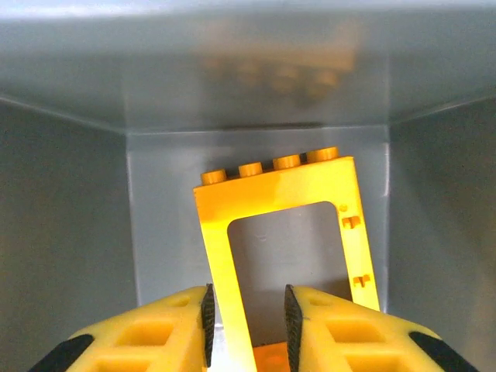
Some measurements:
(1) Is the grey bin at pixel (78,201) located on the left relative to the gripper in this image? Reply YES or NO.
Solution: YES
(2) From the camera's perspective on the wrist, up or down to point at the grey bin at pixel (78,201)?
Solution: up
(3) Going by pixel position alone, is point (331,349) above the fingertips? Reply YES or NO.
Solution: NO
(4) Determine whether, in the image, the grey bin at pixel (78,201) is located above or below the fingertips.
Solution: above
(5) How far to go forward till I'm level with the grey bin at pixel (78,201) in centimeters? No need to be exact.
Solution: 3
